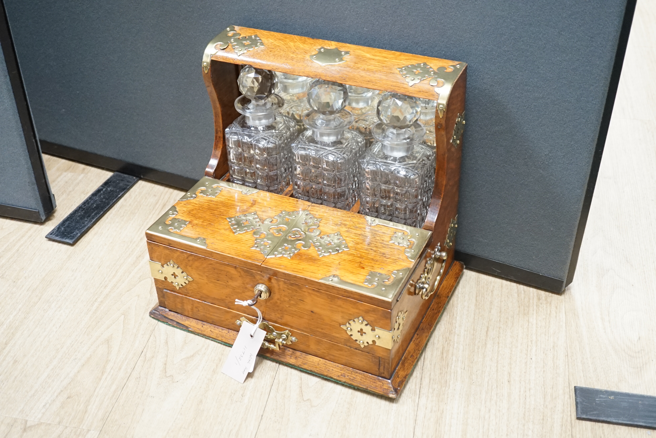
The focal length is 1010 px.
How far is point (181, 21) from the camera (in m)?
1.404
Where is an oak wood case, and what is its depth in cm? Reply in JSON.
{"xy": [306, 268], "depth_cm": 119.7}
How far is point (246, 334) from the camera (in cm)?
125.7
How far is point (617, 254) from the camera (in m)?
1.450
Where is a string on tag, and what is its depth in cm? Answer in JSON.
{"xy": [252, 305], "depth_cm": 123.3}
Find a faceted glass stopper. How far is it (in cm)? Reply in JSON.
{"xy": [327, 96], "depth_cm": 124.4}
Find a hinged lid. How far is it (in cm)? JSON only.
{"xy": [294, 239], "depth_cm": 123.5}
